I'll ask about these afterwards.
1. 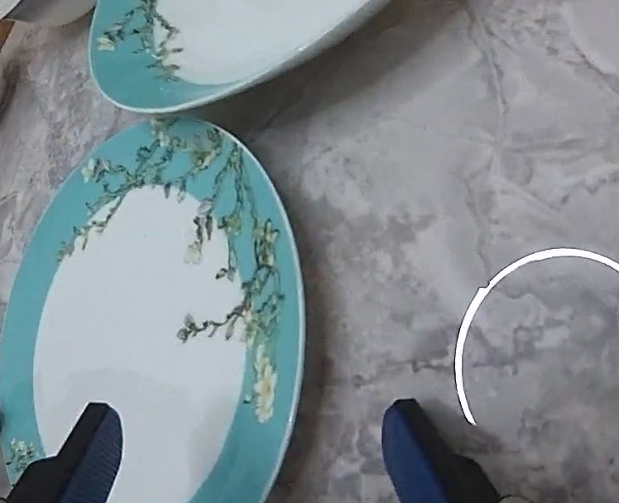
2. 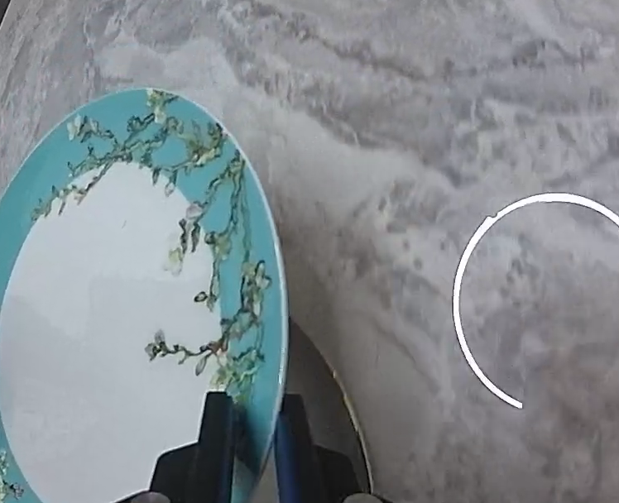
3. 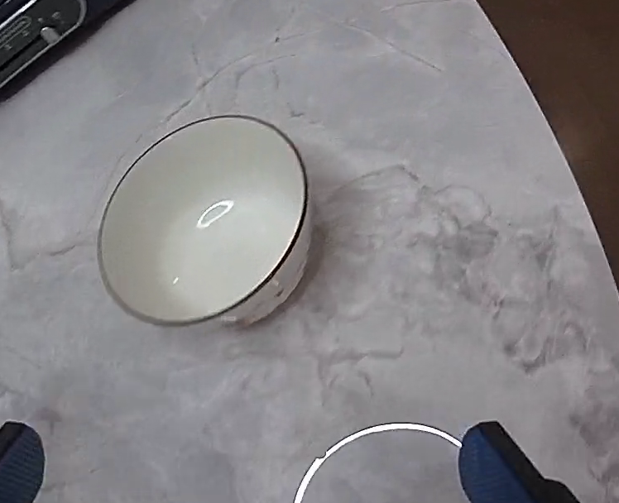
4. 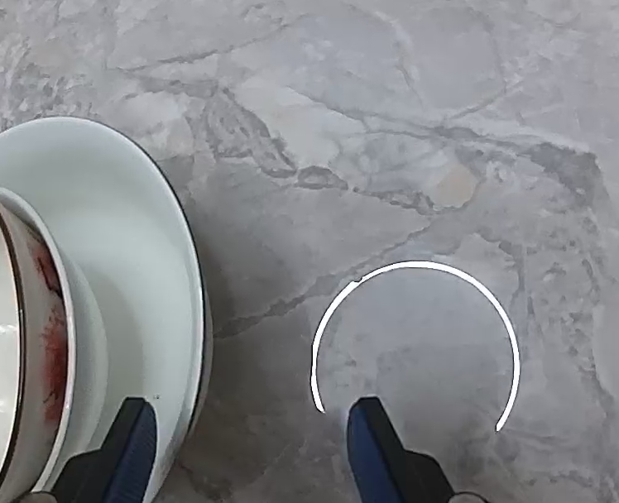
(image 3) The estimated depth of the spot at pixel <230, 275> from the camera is 12 in.
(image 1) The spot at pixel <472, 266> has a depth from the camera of 5 in.
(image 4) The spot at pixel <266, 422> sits 7 in from the camera.
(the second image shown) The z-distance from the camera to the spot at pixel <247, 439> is 5 in.
